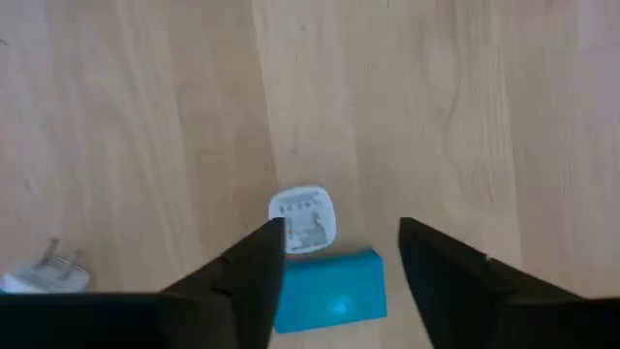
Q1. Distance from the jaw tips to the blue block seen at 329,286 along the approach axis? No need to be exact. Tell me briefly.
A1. 4 cm from the fingertips.

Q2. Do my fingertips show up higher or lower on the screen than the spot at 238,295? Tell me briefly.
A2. The fingertips are higher in the picture.

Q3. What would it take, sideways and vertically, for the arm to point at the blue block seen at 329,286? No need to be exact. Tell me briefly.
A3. It needs 0 cm left and 5 cm down.

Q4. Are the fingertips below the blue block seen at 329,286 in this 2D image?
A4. No.

